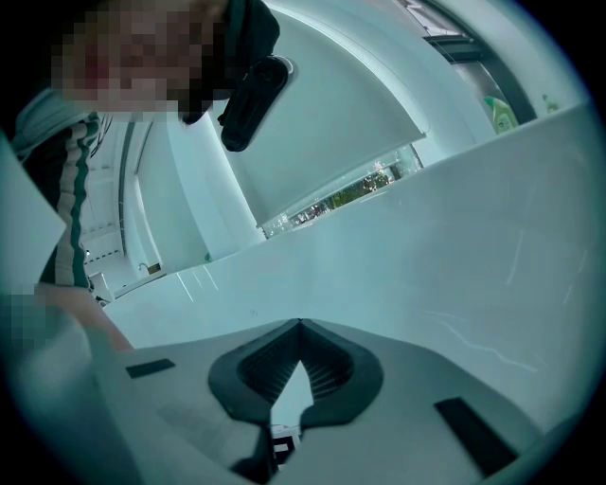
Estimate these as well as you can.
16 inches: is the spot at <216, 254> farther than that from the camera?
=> yep
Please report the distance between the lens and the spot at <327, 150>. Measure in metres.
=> Roughly 0.474 metres.
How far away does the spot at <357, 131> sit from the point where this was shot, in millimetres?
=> I'd estimate 415 millimetres.
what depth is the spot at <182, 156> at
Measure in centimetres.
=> Its depth is about 54.5 centimetres.
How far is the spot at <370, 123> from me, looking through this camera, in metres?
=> It's about 0.390 metres away.
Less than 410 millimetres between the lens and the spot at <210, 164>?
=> nope
